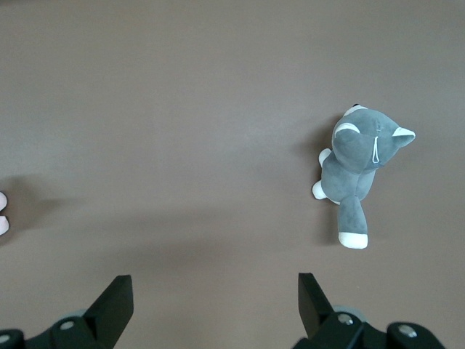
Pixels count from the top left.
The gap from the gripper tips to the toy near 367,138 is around 0.415 m.
